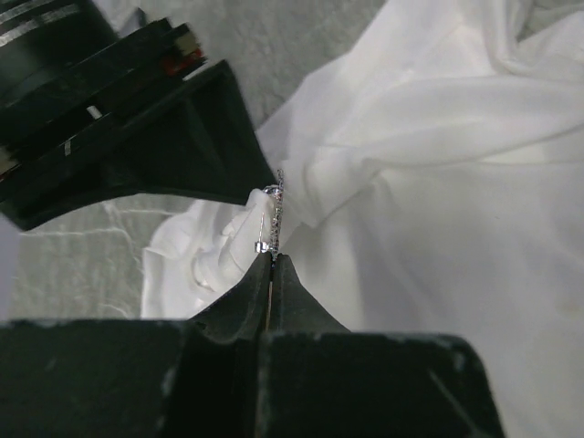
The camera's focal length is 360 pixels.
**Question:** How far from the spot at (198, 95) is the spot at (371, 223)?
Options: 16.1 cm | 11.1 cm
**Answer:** 11.1 cm

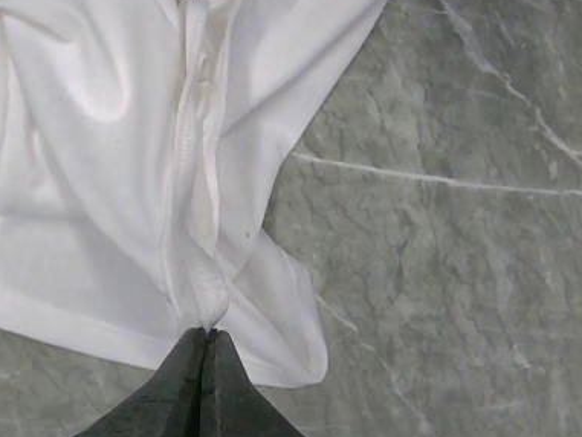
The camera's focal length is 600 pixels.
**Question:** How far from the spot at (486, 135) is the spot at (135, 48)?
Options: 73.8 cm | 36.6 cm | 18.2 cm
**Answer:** 18.2 cm

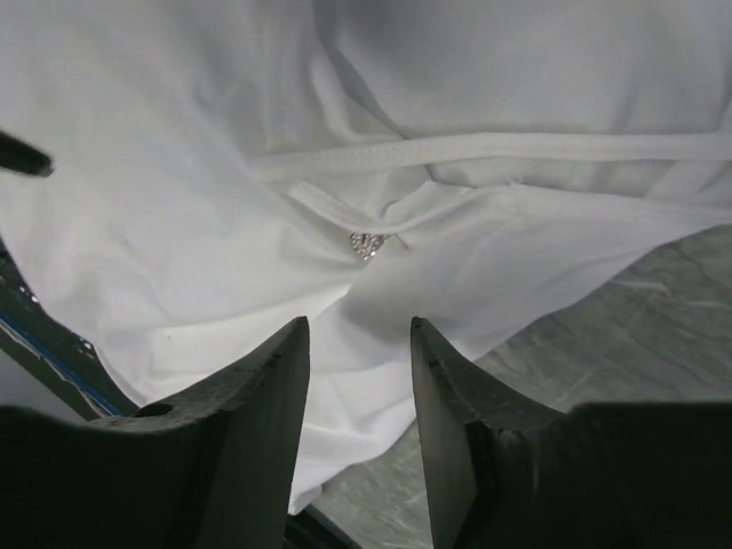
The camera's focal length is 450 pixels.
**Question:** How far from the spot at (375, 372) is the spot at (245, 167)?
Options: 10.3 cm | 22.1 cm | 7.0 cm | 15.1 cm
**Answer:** 10.3 cm

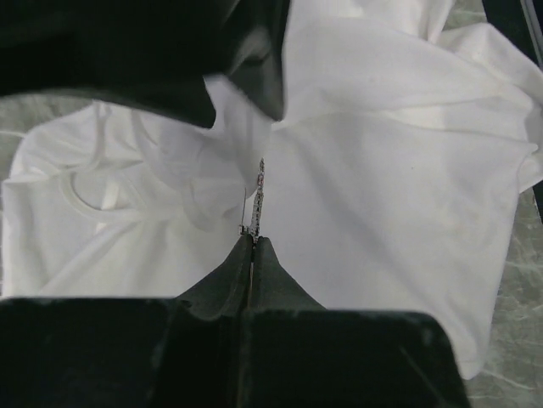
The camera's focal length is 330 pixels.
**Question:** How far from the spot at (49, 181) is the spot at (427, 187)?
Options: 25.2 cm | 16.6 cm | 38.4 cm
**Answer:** 25.2 cm

